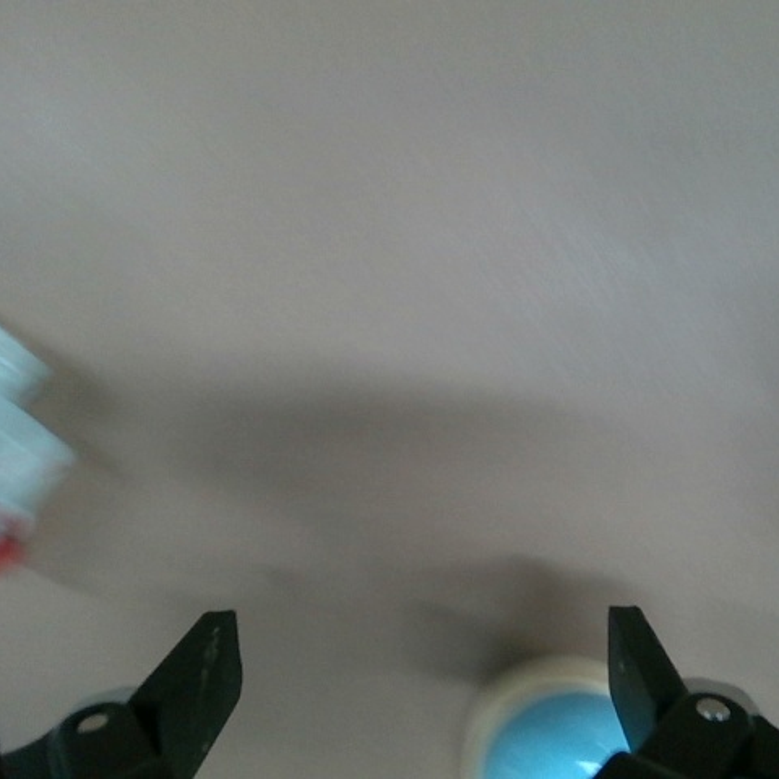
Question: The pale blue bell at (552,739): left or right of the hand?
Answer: right

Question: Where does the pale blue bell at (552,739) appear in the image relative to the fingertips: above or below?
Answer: below

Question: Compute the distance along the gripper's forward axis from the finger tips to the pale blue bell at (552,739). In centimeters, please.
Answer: 1

